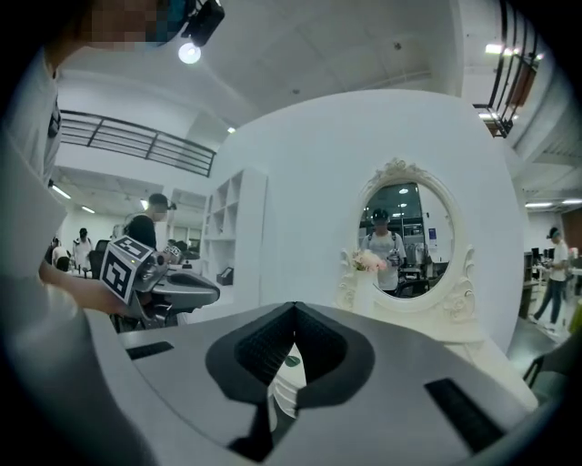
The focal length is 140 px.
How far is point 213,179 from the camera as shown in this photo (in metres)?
2.624

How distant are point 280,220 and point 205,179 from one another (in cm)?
316.9

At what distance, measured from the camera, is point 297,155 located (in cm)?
103.8

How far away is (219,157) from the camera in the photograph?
2619mm

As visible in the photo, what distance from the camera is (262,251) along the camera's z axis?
1.178 metres

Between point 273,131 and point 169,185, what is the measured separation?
2.885 metres

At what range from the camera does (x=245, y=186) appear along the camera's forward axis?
3.597 ft

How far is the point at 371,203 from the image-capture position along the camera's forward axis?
667mm

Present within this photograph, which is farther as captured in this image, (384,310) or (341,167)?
(341,167)

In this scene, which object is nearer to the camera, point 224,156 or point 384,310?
point 384,310

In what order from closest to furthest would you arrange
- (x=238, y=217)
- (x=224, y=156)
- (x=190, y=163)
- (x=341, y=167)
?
(x=341, y=167), (x=238, y=217), (x=224, y=156), (x=190, y=163)

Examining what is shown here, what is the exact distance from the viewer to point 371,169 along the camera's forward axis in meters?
0.655

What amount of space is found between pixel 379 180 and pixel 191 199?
12.970ft

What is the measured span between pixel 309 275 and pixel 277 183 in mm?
802

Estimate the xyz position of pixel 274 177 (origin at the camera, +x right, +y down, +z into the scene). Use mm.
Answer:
(-186, -518, 1195)

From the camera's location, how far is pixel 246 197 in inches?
43.34

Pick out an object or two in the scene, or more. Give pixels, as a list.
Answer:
- green pot [288, 359]

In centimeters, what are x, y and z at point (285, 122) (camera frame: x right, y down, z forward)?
(-9.1, -118.8, 122.0)
